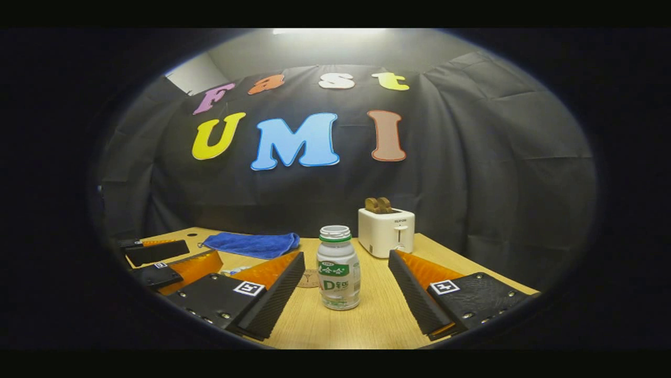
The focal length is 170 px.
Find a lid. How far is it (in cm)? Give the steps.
Position in the image: (334, 234)
Edges: (320, 233), (350, 233)
Span in pixels = 350 - 320 = 30 px
Real span ≈ 3.4 cm
Distance from the camera = focal length * real span / span in pixels = 170 * 3.4 / 30 = 19.3 cm
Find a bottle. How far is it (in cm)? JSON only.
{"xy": [338, 269], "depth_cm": 19.6}
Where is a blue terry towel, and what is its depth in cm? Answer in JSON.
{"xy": [266, 247], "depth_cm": 51.4}
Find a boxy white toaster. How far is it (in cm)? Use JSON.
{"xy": [385, 229], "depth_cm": 42.6}
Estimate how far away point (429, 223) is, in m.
0.632
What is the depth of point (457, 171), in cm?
55.9
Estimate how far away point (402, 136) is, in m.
0.619
